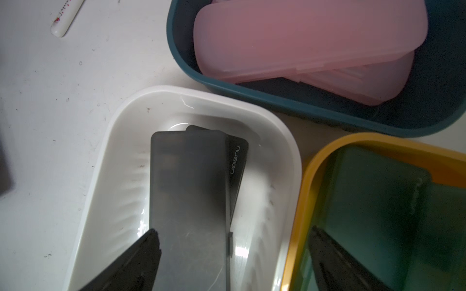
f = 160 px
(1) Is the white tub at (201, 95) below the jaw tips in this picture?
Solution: no
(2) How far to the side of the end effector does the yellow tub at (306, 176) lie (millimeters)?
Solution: 54 mm to the right
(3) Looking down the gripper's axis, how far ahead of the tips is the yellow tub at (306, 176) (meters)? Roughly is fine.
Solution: about 0.04 m
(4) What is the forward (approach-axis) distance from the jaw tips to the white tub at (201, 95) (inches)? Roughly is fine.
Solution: about 3 in
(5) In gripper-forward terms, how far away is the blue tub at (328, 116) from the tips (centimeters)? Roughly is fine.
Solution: about 6 cm
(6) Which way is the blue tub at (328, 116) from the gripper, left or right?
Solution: right
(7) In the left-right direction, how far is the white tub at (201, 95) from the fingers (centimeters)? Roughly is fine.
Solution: 3 cm to the left
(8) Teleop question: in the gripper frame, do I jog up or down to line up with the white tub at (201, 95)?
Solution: up
